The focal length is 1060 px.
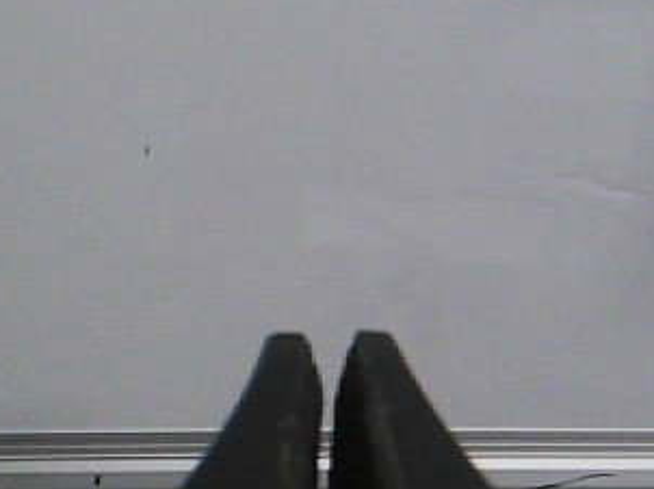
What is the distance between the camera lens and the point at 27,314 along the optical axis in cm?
29.8

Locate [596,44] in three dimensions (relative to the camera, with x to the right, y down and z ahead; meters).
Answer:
(0.070, -0.051, 0.271)

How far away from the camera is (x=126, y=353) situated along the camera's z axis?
12.03 inches

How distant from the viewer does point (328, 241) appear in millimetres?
293

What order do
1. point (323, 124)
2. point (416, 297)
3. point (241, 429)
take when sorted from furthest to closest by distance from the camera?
1. point (416, 297)
2. point (323, 124)
3. point (241, 429)

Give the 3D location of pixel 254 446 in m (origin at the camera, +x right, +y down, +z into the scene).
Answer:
(-0.006, 0.016, 0.090)

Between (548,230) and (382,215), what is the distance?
4.6 centimetres

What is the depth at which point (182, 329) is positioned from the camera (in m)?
0.303

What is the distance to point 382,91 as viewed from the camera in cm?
27.4

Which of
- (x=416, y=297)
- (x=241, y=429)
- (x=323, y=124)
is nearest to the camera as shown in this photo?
(x=241, y=429)

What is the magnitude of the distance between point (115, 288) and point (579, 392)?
5.37 inches

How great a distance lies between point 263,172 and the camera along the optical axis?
0.282m

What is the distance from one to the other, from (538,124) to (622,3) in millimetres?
38

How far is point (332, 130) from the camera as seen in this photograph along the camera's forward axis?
0.278 meters

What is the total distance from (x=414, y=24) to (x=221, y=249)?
0.265 feet

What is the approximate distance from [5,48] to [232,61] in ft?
0.186

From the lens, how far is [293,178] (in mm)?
284

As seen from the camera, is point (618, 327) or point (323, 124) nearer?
point (323, 124)

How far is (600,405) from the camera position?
0.322 m

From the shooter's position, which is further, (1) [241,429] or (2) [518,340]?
(2) [518,340]

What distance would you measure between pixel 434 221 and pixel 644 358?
77mm

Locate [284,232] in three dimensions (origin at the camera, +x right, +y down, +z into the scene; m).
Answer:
(-0.011, -0.003, 0.291)

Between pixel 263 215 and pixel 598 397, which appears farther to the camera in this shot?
pixel 598 397
